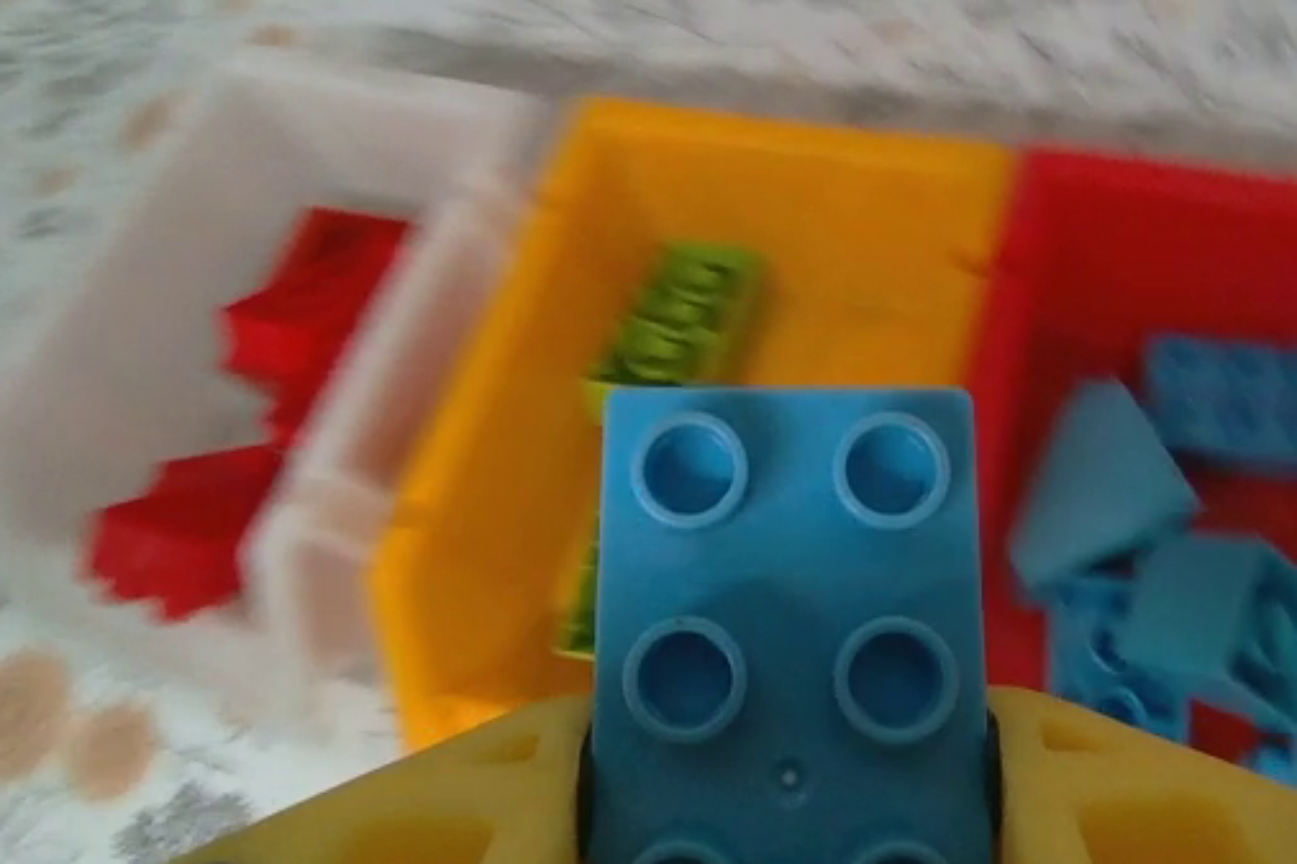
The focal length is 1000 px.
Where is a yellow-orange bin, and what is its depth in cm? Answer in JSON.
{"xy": [870, 224], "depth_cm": 27.5}
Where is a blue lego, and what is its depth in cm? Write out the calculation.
Position in the image: (1244, 403)
Opposite edges: (1267, 468), (1279, 351)
Span in the image = √((1279 − 1267)² + (468 − 351)²) = 118 px
True span ≈ 3.2 cm
Depth = focal length × true span ÷ span in the image = 1000 × 3.2 ÷ 118 = 27.1 cm
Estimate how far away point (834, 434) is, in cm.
8.4
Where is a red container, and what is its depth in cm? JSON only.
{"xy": [1126, 249], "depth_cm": 25.2}
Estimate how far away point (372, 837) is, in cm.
6.9
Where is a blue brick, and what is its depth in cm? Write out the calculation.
Position in the image: (795, 819)
Opposite edges: (598, 684), (983, 684)
Span in the image = 983 − 598 = 385 px
True span ≈ 3.1 cm
Depth = focal length × true span ÷ span in the image = 1000 × 3.1 ÷ 385 = 8.1 cm
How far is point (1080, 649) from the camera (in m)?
0.24
